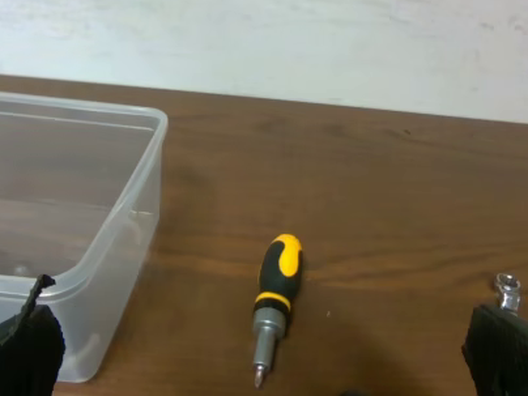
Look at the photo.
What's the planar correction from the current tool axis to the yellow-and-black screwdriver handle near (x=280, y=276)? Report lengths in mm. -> 13 mm right; 110 mm down
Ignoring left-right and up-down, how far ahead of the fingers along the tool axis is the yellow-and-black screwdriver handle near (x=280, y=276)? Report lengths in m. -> around 0.172 m
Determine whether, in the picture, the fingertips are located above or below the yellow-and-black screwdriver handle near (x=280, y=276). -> below
